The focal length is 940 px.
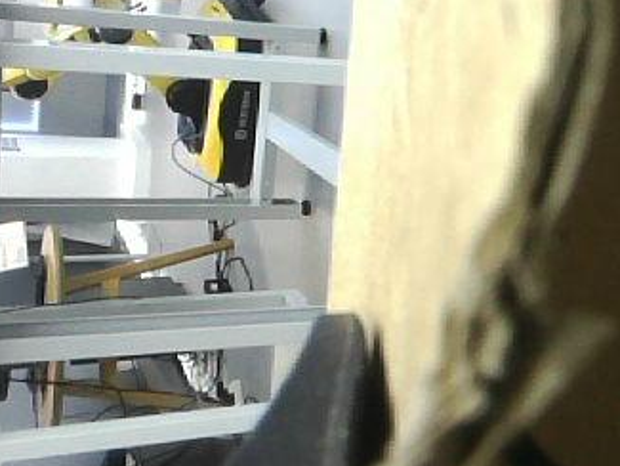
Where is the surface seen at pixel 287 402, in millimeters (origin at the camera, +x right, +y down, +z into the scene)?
(-2, 16, 95)

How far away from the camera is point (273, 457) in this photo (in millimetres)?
86

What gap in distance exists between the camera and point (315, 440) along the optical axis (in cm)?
8.8

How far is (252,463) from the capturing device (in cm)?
8.5

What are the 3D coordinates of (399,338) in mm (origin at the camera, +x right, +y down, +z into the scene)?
(10, 11, 103)

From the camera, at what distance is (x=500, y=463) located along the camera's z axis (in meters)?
0.082

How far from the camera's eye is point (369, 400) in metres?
0.100

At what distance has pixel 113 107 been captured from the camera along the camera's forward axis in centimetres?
601.3

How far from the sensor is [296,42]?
3.759 m

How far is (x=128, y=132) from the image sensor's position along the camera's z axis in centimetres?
600.3

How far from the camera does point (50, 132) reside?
19.853 feet
